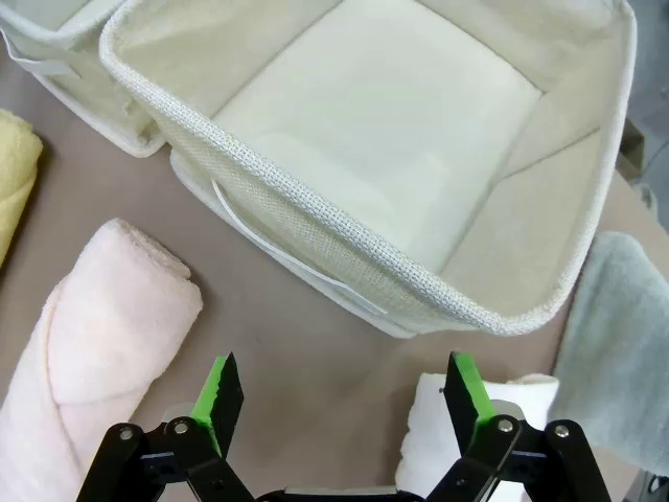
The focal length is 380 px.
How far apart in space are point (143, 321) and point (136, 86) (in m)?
0.116

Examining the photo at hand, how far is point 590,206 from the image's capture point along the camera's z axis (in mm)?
128

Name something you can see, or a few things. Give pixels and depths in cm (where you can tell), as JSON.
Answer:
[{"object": "white roll", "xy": [440, 419]}, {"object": "pink roll", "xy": [94, 346], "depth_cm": 16.4}, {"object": "grey-green folded towel", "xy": [617, 336], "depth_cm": 21.5}]

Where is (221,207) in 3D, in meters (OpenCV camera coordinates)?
(-0.075, -0.035, 0.243)

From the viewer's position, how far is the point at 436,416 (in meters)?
0.201

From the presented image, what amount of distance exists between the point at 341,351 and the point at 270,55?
226 millimetres

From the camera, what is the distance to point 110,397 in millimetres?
172

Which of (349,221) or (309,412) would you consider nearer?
(349,221)

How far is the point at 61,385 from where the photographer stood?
156 mm

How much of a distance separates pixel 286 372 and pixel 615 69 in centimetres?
28.9

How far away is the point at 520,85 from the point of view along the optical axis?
300 mm

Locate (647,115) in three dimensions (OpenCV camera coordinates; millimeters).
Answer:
(1373, -636, 1166)

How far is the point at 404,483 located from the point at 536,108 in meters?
0.326

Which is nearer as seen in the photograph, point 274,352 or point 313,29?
point 274,352

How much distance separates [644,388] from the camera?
169 millimetres

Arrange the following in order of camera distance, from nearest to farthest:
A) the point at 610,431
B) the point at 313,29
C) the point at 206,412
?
the point at 206,412, the point at 610,431, the point at 313,29

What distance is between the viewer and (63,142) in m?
0.245

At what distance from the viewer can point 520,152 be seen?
0.269 metres
